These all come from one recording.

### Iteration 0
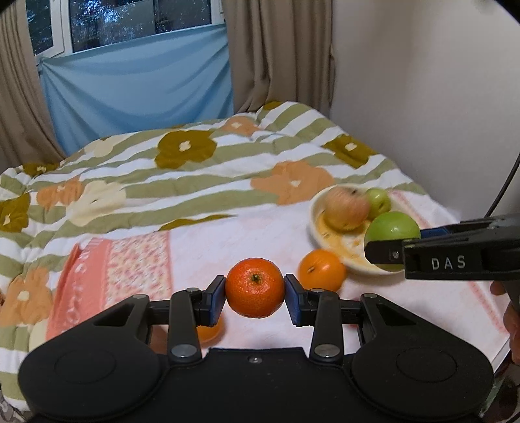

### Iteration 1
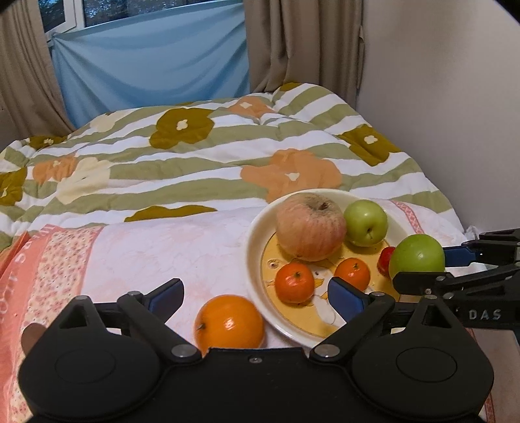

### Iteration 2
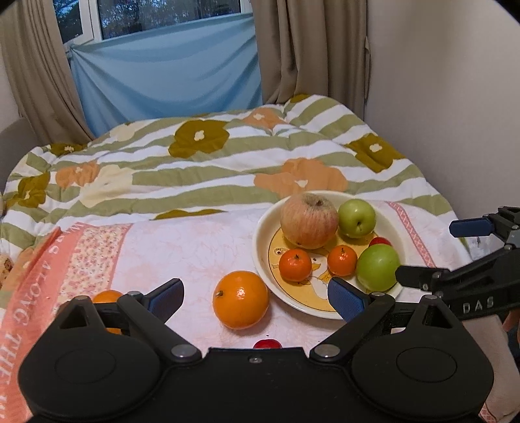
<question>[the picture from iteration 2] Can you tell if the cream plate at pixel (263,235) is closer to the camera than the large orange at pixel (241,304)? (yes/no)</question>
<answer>no</answer>
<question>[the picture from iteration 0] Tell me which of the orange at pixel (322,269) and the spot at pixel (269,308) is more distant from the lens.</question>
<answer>the orange at pixel (322,269)</answer>
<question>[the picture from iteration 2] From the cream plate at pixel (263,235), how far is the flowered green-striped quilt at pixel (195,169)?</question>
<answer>55.9 cm</answer>
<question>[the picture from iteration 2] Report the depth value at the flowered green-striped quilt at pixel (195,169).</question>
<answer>78.8 cm</answer>
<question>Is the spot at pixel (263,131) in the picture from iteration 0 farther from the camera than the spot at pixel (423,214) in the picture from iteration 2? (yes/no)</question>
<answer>yes</answer>
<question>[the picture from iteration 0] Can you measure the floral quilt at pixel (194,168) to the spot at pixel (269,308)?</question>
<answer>78.8 cm</answer>
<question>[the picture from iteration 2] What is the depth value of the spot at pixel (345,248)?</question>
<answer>26.7 cm</answer>
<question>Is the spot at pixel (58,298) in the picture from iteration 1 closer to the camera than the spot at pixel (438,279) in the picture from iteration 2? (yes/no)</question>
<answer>no</answer>
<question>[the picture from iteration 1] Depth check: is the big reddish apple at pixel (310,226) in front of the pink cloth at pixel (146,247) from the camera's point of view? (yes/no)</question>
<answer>yes</answer>
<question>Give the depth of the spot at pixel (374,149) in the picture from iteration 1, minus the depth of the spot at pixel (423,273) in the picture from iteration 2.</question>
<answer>58.5 cm</answer>
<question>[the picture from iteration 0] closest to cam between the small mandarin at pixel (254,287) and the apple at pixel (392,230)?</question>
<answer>the small mandarin</answer>
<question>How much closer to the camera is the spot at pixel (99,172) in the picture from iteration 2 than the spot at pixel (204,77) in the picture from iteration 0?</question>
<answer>40.1 cm</answer>
